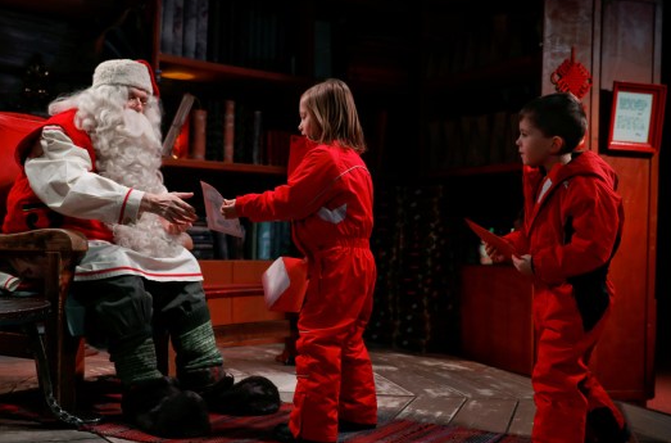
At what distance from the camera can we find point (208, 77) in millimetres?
3945

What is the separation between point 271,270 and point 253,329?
36.0 inches

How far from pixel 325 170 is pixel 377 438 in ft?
2.60

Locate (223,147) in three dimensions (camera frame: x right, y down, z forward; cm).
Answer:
(-60, -40, 387)

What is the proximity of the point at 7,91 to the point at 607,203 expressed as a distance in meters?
3.07

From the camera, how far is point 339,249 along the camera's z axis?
2090 mm

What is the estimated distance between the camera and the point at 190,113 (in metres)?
3.77

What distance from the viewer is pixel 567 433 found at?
1692mm

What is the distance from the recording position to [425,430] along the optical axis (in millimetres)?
2240

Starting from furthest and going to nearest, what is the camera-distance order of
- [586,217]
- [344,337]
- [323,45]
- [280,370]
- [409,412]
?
[323,45], [280,370], [409,412], [344,337], [586,217]

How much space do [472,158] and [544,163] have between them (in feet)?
6.60

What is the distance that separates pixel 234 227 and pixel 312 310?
0.36 m

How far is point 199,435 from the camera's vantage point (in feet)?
6.75

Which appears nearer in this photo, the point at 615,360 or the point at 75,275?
the point at 75,275

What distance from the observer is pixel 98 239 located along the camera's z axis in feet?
7.42

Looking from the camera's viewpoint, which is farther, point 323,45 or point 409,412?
point 323,45

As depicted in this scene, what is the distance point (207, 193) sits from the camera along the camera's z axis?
2094mm

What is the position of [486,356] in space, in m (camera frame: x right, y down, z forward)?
(0.76, 0.68, 3.69)

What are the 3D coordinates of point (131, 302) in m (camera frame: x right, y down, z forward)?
(-0.59, 0.24, 2.10)

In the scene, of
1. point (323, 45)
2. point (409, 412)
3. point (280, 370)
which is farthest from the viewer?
point (323, 45)

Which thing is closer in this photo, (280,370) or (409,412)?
(409,412)

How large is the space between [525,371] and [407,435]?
1403 mm

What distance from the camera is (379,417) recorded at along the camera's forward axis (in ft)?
7.87
